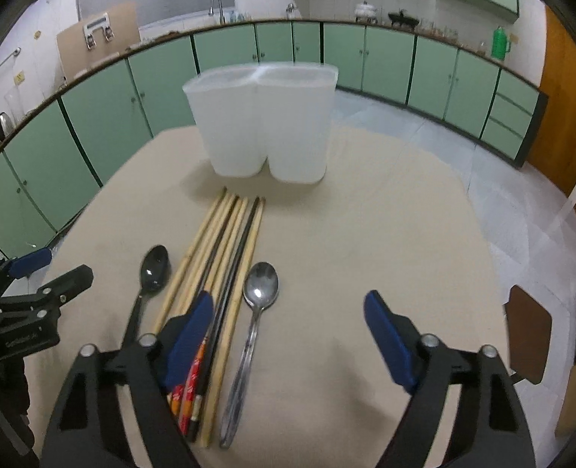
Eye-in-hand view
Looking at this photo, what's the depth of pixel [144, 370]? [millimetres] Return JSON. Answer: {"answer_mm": 53}
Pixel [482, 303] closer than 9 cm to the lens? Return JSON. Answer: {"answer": false}
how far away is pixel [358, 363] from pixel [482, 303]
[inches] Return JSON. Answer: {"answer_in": 5}
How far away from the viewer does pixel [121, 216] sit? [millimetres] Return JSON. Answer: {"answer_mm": 248}
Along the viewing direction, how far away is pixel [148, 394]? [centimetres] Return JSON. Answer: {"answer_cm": 4}
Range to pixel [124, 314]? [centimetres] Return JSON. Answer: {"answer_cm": 17}
